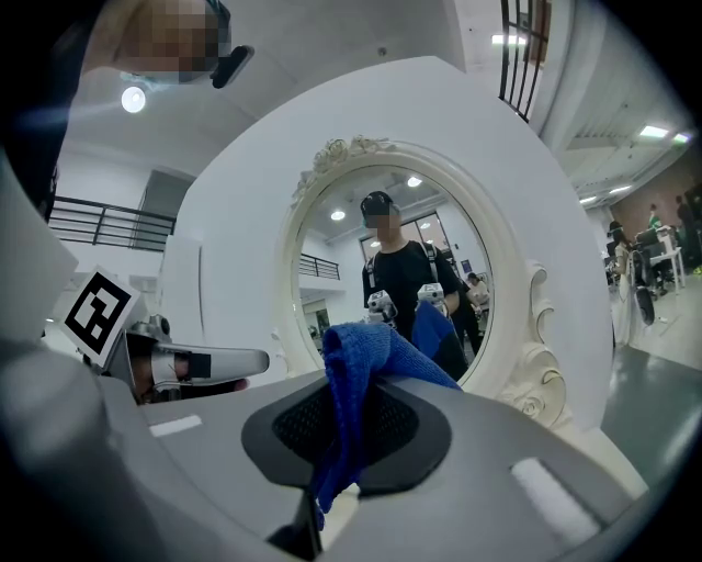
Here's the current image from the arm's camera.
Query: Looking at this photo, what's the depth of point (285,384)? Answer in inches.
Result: 2.9 in.
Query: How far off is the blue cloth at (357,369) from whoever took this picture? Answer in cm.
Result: 7.8 cm.
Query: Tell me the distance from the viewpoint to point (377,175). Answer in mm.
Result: 372 mm.
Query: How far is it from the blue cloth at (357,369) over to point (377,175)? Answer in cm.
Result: 43.6 cm.
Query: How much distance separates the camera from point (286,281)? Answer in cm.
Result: 43.9 cm.
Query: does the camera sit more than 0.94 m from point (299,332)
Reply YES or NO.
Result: NO.
